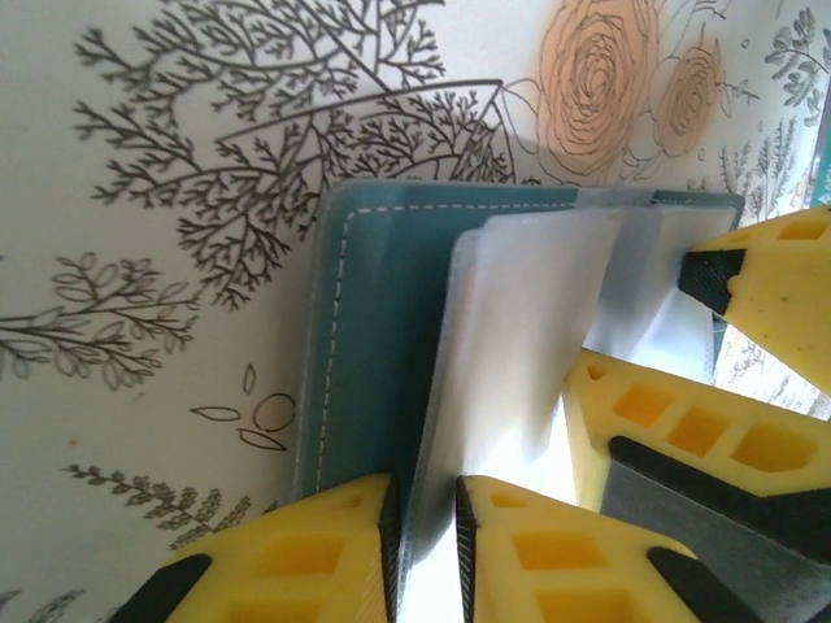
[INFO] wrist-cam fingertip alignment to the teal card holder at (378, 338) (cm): left: 0.8, up: 3.3
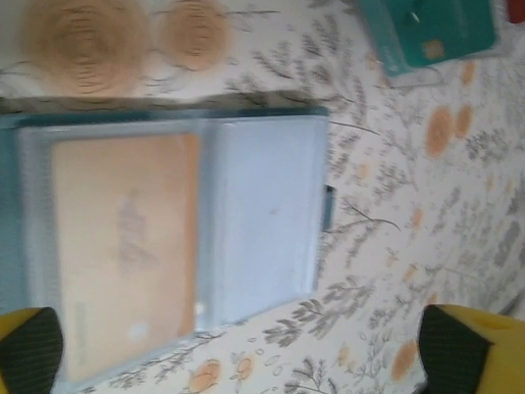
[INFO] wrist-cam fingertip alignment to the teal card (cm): right: 9.1, up: 6.6
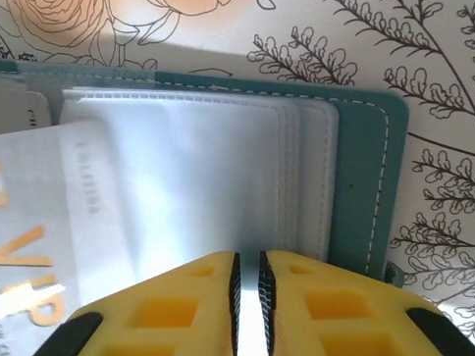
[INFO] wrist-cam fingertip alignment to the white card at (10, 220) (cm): left: 5.7, up: 1.3
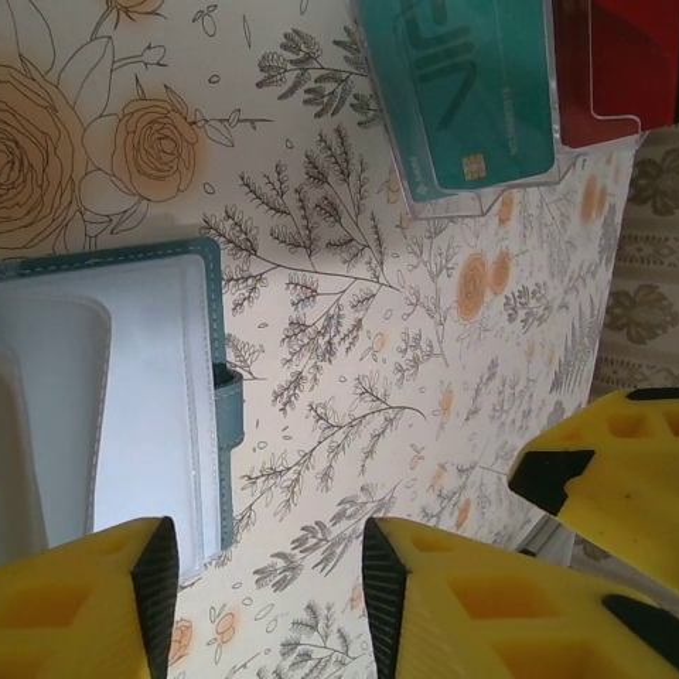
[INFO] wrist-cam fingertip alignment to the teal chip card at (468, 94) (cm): right: 7.2, up: 6.6
